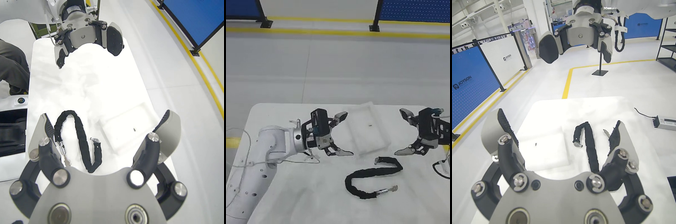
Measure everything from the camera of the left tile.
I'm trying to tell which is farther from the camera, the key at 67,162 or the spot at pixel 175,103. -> the spot at pixel 175,103
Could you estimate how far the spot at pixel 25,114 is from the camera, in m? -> 0.699 m
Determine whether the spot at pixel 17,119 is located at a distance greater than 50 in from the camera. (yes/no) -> no
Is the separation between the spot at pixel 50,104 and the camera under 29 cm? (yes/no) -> no
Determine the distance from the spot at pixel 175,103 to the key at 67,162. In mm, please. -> 1398 mm
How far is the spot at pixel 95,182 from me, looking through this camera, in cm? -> 5.8 cm
